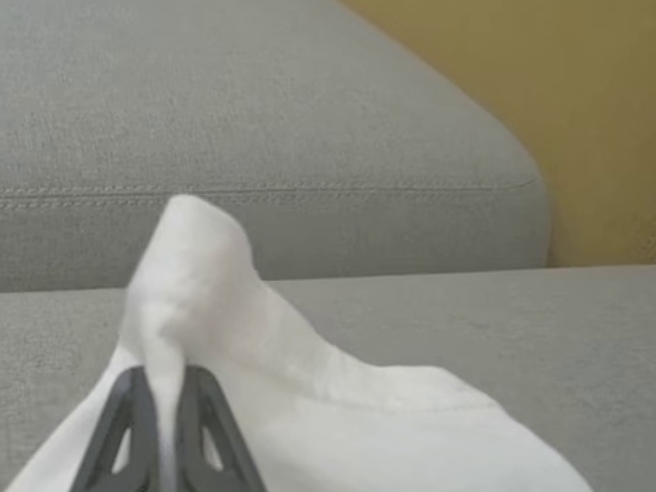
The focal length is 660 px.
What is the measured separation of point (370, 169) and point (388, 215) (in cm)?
3.4

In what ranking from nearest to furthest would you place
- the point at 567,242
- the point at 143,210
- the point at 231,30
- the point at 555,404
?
1. the point at 555,404
2. the point at 143,210
3. the point at 231,30
4. the point at 567,242

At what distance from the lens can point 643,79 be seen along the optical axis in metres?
0.568

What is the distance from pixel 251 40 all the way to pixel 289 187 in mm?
172

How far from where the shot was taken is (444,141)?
20.81 inches

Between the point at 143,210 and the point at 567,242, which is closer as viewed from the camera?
the point at 143,210

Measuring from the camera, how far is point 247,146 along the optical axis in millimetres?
435

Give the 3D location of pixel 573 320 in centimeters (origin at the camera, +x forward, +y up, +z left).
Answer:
(31.0, -3.3, -10.3)

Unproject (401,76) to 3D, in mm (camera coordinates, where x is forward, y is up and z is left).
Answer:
(600, 140, -57)

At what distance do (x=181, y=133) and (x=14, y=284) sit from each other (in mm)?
145

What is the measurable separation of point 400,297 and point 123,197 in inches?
7.00

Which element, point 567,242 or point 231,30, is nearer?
point 231,30

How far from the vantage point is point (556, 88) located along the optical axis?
62.8 cm

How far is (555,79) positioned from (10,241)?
48.1 centimetres

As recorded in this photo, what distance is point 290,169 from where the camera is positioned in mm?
442

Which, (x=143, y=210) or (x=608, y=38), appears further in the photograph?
(x=608, y=38)

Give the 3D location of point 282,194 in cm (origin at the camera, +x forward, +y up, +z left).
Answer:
(43.3, 3.3, 3.0)

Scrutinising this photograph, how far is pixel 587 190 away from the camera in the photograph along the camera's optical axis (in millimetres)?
605

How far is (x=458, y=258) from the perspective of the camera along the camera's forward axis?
513 mm

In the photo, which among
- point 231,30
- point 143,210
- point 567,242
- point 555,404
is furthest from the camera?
point 567,242

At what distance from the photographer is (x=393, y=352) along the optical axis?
9.88 inches

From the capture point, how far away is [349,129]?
48.7cm

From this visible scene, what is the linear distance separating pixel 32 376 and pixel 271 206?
0.251m
